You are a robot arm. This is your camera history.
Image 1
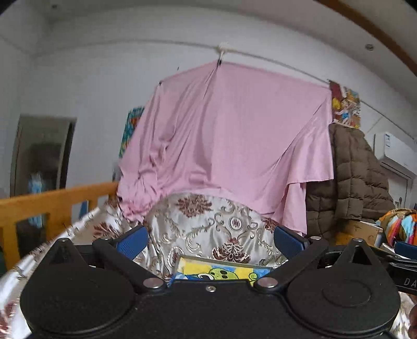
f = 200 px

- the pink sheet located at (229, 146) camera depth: 1.191 m
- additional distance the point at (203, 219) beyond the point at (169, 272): 0.232 m
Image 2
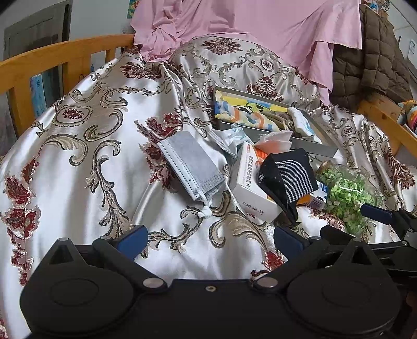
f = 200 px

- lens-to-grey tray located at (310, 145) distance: 0.452 m
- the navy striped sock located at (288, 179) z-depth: 0.248 m
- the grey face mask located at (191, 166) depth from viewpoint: 0.233 m
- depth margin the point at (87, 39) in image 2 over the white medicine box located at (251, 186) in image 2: 0.091 m
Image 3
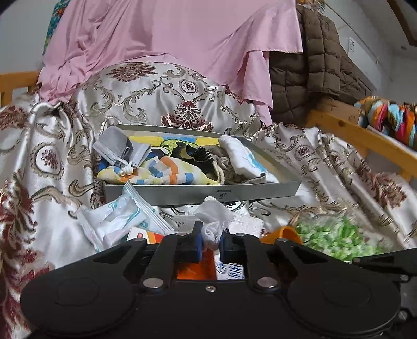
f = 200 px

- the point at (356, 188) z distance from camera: 0.363 m
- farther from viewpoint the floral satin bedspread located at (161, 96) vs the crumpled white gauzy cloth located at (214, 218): the floral satin bedspread
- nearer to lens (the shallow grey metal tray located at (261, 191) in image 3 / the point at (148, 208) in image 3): the point at (148, 208) in image 3
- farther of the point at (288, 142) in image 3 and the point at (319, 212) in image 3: the point at (288, 142) in image 3
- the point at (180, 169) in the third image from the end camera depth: 1.183 m
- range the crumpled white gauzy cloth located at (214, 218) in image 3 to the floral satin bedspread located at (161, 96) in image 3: 0.455 m
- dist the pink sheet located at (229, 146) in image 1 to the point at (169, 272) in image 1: 0.849 m
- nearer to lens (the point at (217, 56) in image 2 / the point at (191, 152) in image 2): the point at (191, 152) in image 2
